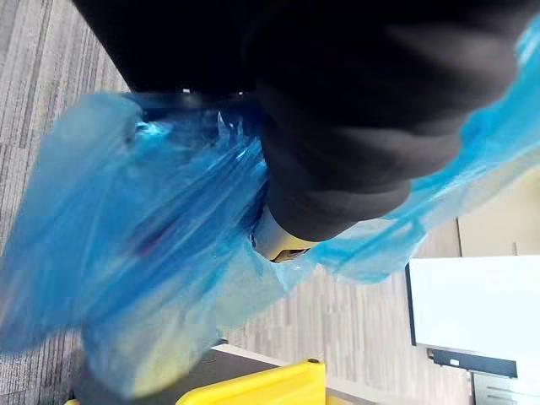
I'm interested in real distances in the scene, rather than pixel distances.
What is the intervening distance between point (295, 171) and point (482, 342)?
243.1 cm

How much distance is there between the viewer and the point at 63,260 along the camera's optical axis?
10.6 centimetres

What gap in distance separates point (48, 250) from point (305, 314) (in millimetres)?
1031

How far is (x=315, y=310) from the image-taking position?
1069mm

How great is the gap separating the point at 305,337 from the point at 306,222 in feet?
3.463

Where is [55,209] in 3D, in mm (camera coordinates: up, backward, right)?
(0, -98, -85)

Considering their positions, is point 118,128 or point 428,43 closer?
point 428,43

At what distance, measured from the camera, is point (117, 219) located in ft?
0.335

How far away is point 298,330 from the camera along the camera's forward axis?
38.94 inches

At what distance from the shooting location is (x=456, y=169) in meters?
0.130

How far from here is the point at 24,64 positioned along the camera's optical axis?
510 millimetres

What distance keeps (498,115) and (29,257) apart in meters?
0.202

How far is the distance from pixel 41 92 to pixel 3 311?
0.621m

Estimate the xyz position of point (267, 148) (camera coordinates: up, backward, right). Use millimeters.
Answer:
(18, -74, -2)

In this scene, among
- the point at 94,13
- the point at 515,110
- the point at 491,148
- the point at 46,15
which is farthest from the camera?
the point at 46,15

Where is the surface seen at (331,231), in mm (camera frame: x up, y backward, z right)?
(-8, -99, 21)

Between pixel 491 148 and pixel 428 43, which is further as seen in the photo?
pixel 491 148

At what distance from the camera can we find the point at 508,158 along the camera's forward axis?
0.130 m

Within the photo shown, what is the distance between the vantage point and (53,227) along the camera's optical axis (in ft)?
0.327

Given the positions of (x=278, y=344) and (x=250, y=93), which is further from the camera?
(x=278, y=344)

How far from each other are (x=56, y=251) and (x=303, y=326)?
3.385 ft

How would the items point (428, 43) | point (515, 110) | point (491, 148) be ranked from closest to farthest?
point (428, 43) → point (515, 110) → point (491, 148)

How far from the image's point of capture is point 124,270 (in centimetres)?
11.5
